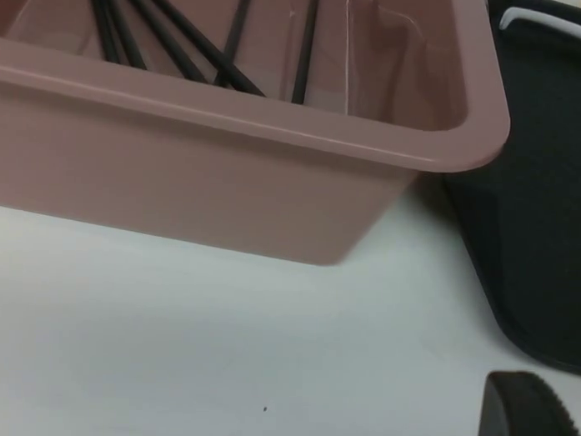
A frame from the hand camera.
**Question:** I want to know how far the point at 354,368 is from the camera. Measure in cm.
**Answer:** 24.6 centimetres

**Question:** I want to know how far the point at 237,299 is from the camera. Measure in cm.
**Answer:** 25.6 centimetres

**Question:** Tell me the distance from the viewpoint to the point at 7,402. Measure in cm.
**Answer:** 21.1 centimetres

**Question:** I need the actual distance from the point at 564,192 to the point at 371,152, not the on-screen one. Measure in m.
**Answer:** 0.171 metres

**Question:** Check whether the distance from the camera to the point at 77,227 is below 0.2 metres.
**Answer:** nope

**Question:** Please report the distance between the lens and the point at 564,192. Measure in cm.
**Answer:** 33.9 centimetres

